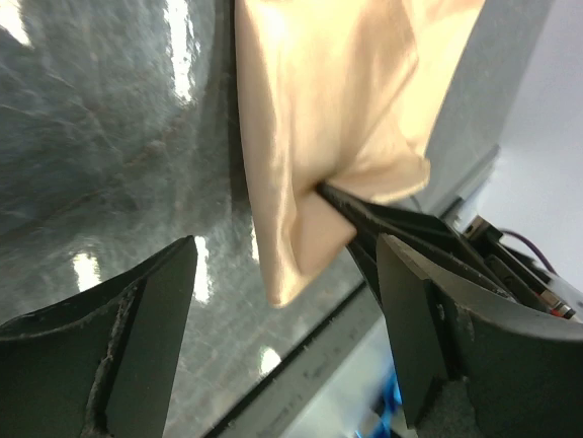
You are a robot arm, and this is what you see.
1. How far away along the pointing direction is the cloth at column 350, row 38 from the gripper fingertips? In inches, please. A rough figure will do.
roughly 4 inches
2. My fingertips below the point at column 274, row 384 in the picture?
no
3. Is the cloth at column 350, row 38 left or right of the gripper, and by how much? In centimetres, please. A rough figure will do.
3 centimetres right
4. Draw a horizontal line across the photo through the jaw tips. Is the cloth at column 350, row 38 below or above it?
above
